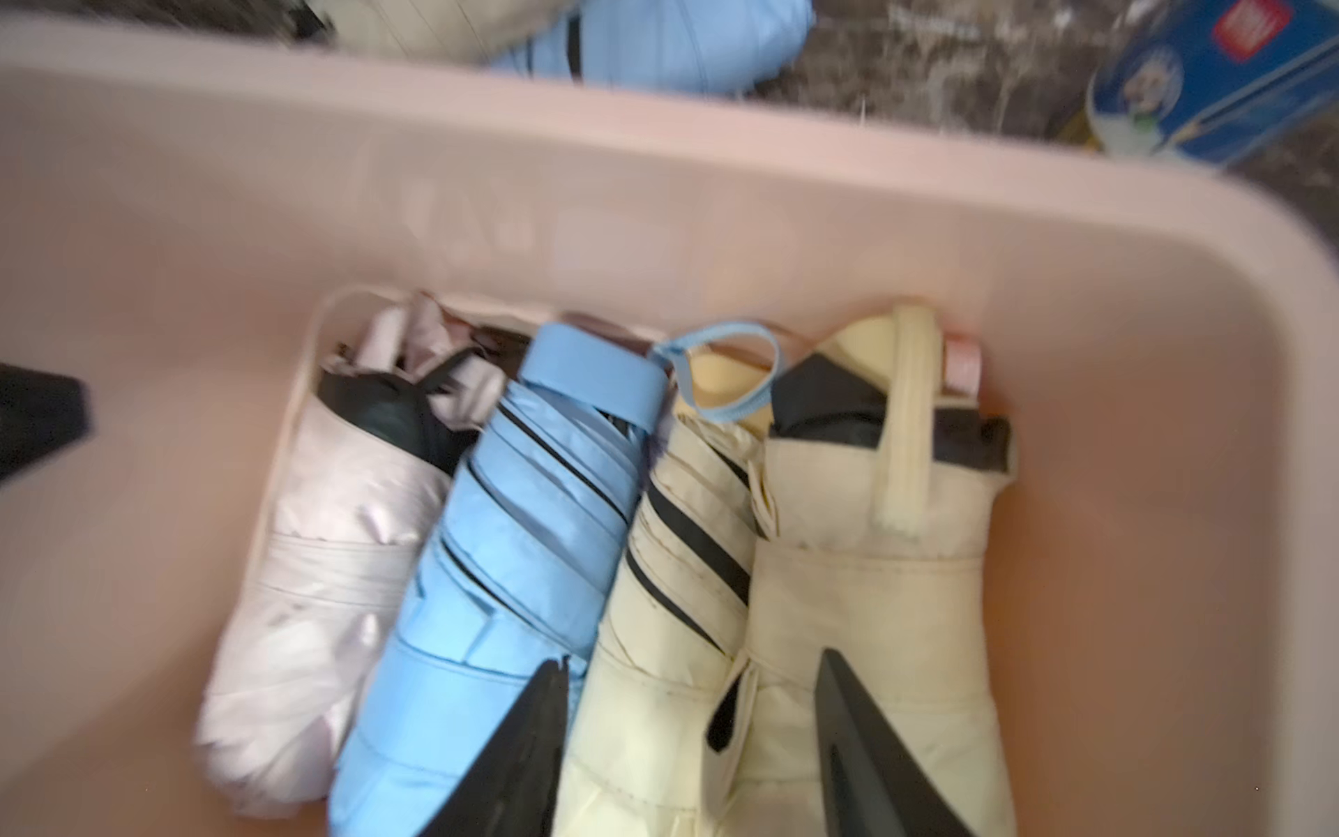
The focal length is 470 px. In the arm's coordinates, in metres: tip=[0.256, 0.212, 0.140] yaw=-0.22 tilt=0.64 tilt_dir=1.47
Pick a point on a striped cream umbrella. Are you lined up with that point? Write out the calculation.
Striped cream umbrella: at (681, 552)
Spot straight below the gripper: (695, 632)
Offset right in the image ≈ -0.004 m
Offset up in the image ≈ 0.022 m
Image right, in the arm's axes = (cos(yaw), sin(yaw)) = (cos(-0.22), sin(-0.22)) = (0.976, -0.218)
Image up, in the arm's axes = (-sin(yaw), cos(yaw)) = (0.218, 0.976)
Move = offset right * image right + offset up * image up = -0.004 * (0.976, -0.218) + 0.022 * (0.218, 0.976) = (0.001, 0.022) m
New position = tip + move = (0.256, 0.212) + (0.001, 0.022) = (0.257, 0.234) m
Length of the move = sqrt(0.001^2 + 0.022^2) = 0.022 m
Lined up (within 0.02 m)? 0.022 >= 0.02, so no
